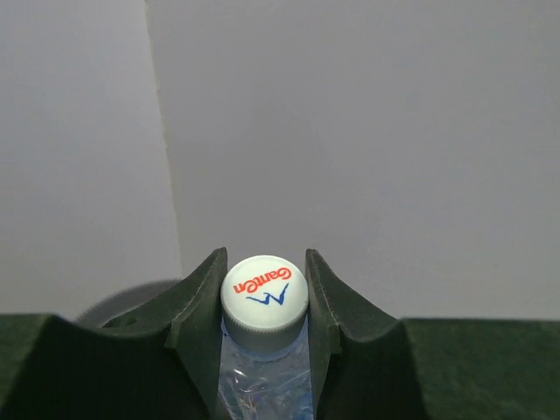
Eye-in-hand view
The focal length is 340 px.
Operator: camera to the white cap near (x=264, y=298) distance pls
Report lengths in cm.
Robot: 11.3
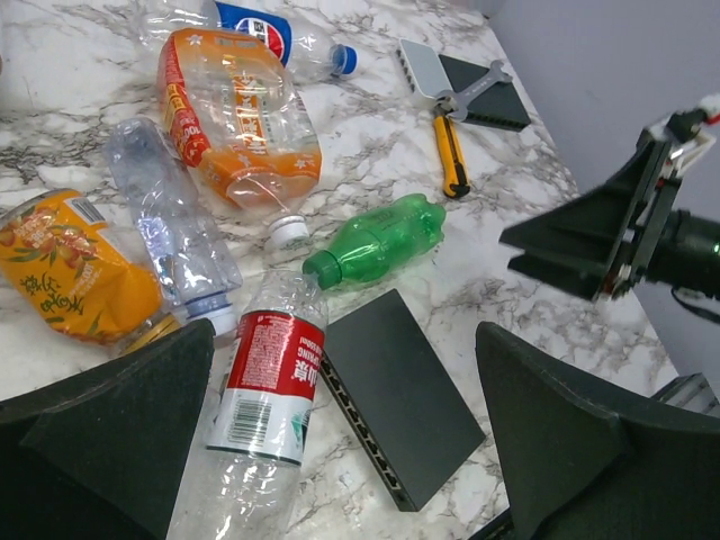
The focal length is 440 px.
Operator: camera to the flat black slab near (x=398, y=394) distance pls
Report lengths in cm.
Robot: 36.6
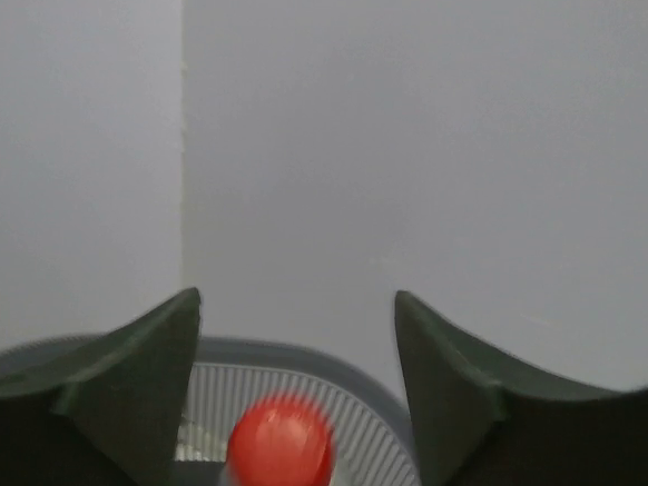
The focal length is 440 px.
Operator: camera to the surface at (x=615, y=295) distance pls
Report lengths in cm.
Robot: 26.6
